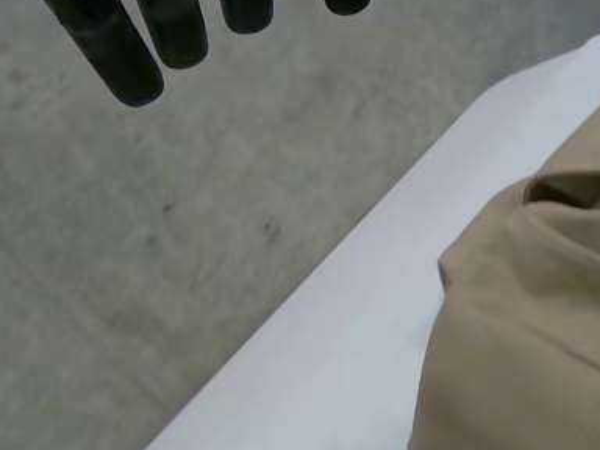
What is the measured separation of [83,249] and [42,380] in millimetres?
129

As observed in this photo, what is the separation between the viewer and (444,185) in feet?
2.233

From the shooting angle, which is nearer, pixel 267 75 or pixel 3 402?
pixel 3 402

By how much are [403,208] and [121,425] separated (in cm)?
37.8

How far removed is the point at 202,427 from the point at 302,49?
0.462 meters

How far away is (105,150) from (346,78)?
0.320 metres

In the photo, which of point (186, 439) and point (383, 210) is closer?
point (186, 439)

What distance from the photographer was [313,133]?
2.516 feet

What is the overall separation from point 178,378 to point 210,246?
14.5cm

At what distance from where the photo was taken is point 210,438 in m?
0.544

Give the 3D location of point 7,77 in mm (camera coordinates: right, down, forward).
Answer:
(-276, -139, 614)

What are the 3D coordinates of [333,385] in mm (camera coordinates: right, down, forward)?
(26, 124, 471)

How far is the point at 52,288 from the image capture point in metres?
0.609

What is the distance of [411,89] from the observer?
33.54 inches

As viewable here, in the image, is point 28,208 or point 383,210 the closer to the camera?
point 28,208

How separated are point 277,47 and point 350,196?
7.96 inches

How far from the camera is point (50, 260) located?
61.2cm

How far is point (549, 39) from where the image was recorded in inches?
39.66

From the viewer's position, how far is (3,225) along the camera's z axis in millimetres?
597

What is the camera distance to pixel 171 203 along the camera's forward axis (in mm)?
673

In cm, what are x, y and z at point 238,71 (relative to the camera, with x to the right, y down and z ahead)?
(-7.0, -17.8, 72.9)
